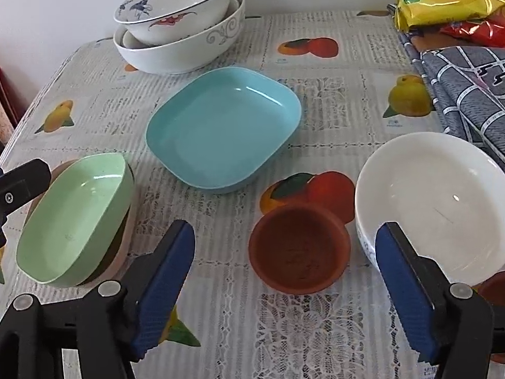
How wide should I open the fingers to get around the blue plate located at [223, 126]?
14.2 cm

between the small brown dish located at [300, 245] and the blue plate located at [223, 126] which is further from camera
The blue plate

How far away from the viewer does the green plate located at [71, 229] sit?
26.4 cm

